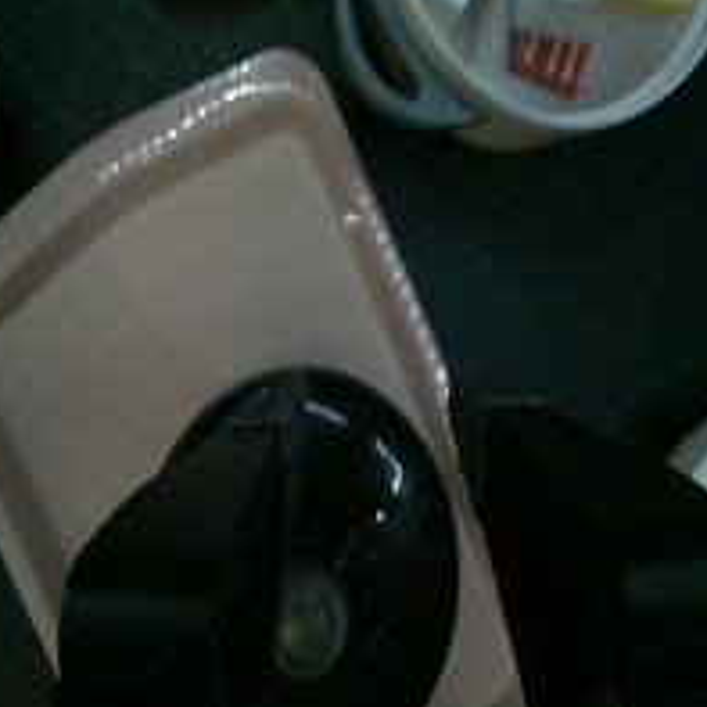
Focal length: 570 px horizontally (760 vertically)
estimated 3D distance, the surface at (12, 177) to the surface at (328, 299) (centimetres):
10
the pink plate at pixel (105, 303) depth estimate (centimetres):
18
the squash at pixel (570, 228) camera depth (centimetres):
No squash in this image.
